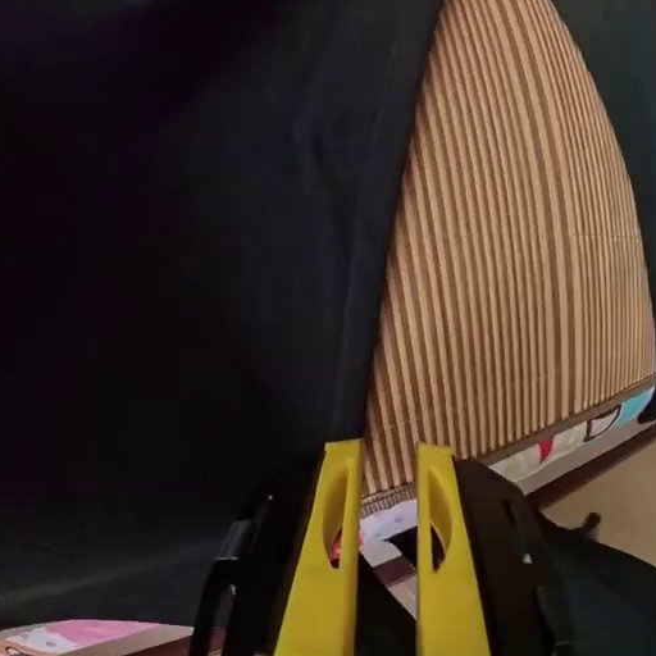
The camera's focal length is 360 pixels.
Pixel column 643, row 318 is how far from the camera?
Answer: 25.5cm, roughly.
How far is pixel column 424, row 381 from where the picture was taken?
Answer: 20.7cm, roughly.
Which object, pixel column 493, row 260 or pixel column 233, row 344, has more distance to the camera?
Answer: It's pixel column 493, row 260.
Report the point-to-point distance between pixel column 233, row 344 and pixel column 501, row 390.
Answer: I'd say 16.9cm.
